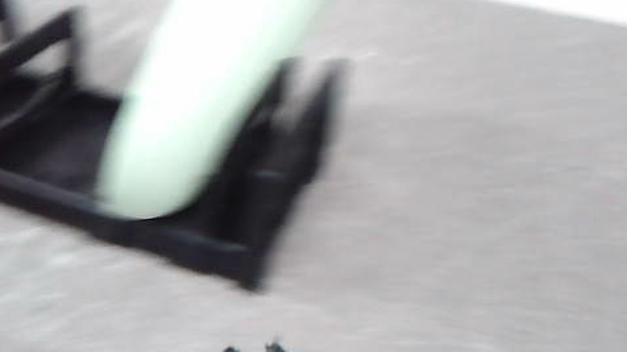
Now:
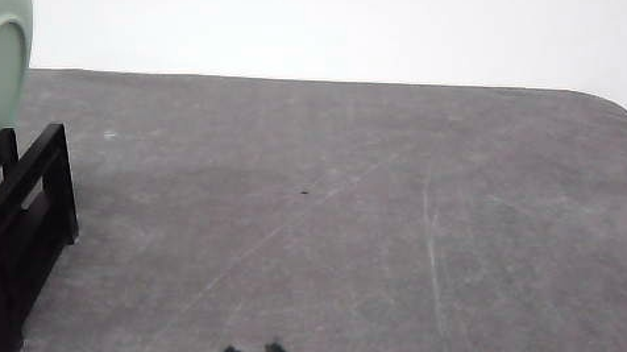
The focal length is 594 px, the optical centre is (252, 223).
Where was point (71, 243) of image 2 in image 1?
[319, 180]
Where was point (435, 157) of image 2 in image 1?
out of view
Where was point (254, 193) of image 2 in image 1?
[517, 157]
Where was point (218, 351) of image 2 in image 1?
[457, 342]
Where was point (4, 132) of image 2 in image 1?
[286, 66]
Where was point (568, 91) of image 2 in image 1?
out of view
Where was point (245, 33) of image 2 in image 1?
out of view
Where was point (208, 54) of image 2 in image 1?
out of view
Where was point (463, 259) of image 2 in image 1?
out of view
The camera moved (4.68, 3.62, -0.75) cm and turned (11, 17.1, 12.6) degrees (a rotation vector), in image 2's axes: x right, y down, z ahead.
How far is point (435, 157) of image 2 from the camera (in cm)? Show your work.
Same point in image 1: out of view, so can't triangulate
Depth ≈ 53.4 cm
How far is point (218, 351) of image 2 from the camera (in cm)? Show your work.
Same point in image 1: (457, 342)
Lens distortion: small
With the camera's turn undone = (457, 342) rotated by (-11, -17.1, -12.6) degrees = (311, 426)
Disparity in x = 311 - 218 = 93 px
Pixels from centre = 311 - 252 = 59 px
Depth = (focal length × move right - pixels from centre × move ahead) / disparity = (594 × 4.68 - 59 × (-0.75)) / 93 = (2779.92 - (-44.25)) / 93 = 2824.17 / 93 = 30.4 cm
